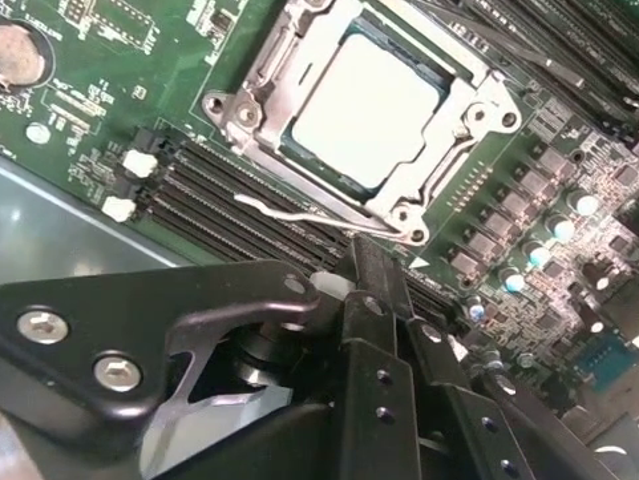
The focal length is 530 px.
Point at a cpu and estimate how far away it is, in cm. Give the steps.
Location: (365, 104)
Endpoints: (333, 169), (403, 62)
Size in the image = sqrt((403 - 333)**2 + (169 - 62)**2) = 128 px
Actual size ~ 4.5 cm
Distance = focal length * actual size / size in the image = 530 * 4.5 / 128 = 18.6 cm
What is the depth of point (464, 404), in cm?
9.5
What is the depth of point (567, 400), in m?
0.243
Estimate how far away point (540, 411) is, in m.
0.113
